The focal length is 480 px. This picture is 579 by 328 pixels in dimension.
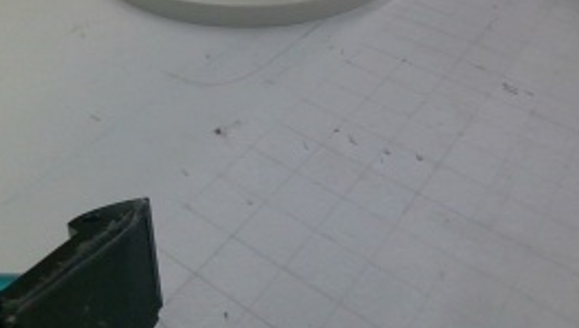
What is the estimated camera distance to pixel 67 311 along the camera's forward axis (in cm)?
6.6

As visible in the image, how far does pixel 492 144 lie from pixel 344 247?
0.297ft

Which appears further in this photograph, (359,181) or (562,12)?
(562,12)

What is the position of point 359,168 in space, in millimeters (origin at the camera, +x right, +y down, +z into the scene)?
(31, 2, 203)

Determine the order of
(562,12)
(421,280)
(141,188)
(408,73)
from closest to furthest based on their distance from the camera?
(421,280) → (141,188) → (408,73) → (562,12)

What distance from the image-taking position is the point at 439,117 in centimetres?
22.5

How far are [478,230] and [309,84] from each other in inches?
4.40

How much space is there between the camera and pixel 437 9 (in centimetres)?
29.6

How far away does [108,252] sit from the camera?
2.95 inches

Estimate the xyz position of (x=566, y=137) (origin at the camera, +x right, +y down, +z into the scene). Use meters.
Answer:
(0.131, -0.013, 0.215)

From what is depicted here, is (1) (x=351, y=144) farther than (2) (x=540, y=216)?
Yes

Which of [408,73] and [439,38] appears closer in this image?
[408,73]

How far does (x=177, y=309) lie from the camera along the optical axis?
0.160 m

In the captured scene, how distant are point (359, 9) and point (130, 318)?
25.5cm

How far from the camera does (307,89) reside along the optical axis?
24.1cm

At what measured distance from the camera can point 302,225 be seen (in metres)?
0.183

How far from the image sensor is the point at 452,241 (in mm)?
176

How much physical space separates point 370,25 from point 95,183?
0.573 feet

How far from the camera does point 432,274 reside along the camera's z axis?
0.547 ft

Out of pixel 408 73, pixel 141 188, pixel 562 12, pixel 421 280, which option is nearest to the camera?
pixel 421 280

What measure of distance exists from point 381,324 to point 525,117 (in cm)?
13.4

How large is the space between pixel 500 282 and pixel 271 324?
8.3cm

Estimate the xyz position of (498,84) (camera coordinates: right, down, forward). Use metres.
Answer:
(0.110, -0.042, 0.243)
